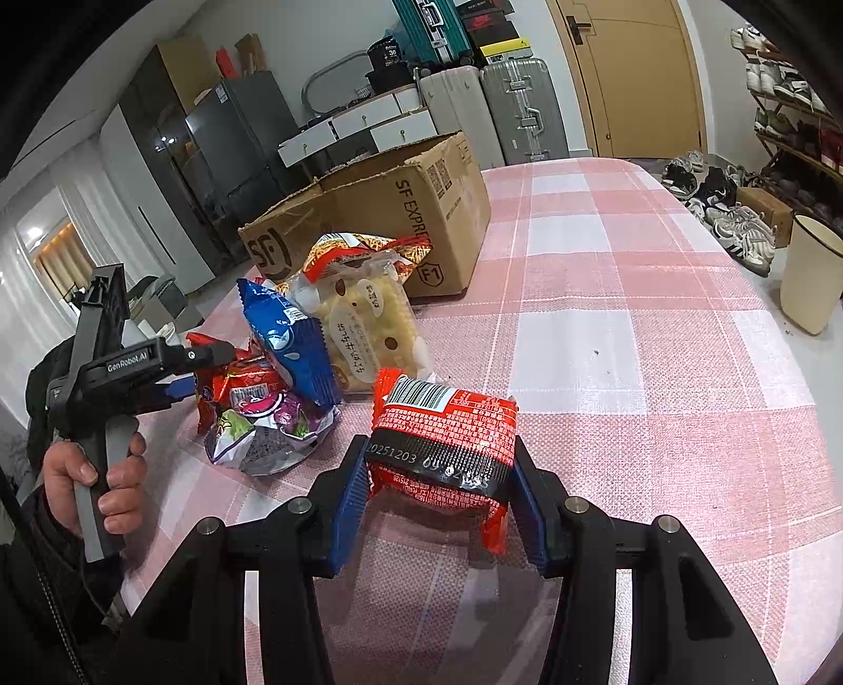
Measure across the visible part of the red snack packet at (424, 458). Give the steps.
Actual size ≈ 4.8 cm
Endpoints: (366, 451), (511, 469)
Size in the image = √((511 − 366)² + (469 − 451)²) = 146 px
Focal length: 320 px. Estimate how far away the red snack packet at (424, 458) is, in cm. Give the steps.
Distance from the camera = focal length × actual size ÷ size in the image = 320 × 4.8 ÷ 146 = 10.5 cm
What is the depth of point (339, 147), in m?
1.964
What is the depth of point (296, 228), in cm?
24.7
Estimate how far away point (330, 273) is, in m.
0.173
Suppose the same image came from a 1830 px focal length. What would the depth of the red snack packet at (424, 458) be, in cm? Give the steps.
Distance from the camera = focal length × actual size ÷ size in the image = 1830 × 4.8 ÷ 146 = 60.2 cm
